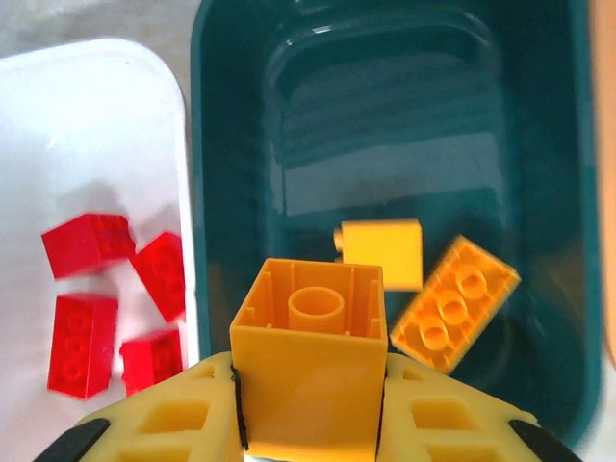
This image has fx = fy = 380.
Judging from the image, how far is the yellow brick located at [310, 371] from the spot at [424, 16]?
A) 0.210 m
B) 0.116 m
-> A) 0.210 m
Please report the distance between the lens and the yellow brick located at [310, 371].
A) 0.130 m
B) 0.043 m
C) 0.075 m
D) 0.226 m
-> C) 0.075 m
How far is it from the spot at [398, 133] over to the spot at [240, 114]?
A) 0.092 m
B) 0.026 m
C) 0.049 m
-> A) 0.092 m
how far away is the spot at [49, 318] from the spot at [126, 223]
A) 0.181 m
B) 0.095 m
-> B) 0.095 m
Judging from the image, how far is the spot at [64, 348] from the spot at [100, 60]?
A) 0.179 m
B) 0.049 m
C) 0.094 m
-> A) 0.179 m
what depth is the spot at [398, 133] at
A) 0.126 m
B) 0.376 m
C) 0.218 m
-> C) 0.218 m
